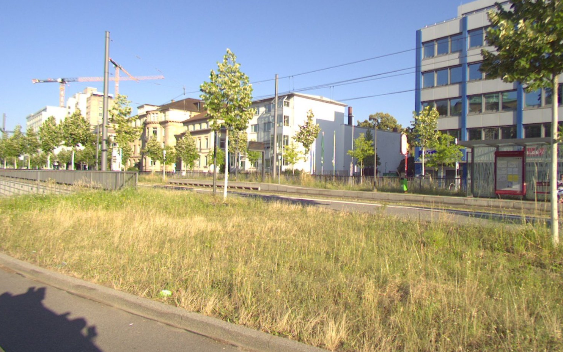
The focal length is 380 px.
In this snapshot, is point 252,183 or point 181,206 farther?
point 252,183

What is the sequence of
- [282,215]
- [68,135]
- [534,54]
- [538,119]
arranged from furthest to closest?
[538,119]
[68,135]
[282,215]
[534,54]

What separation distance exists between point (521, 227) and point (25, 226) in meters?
10.9

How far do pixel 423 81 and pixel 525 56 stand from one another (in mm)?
39616

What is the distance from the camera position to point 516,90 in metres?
34.9

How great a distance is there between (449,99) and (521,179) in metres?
24.3

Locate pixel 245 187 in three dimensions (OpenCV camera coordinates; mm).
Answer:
(-2786, 866, 29560)

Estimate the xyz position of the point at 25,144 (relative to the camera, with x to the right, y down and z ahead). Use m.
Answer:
(-28.70, -3.49, 43.03)

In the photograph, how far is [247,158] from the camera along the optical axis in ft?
221

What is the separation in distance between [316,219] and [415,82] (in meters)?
37.5

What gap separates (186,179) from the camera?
40979mm

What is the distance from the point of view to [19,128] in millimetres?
50951

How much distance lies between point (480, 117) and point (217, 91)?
33.2 meters

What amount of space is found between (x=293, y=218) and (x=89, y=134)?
2383 cm

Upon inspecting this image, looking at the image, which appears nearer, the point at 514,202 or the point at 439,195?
the point at 514,202

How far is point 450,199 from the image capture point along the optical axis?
17516mm

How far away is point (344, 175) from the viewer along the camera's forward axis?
65.5 metres

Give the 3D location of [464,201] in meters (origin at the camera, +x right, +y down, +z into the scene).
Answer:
(8.31, 1.12, 17.07)

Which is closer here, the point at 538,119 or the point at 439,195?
the point at 439,195

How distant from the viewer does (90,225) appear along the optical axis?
30.7 feet

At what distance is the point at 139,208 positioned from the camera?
1171cm

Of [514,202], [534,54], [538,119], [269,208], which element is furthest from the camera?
[538,119]

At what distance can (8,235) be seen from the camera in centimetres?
798
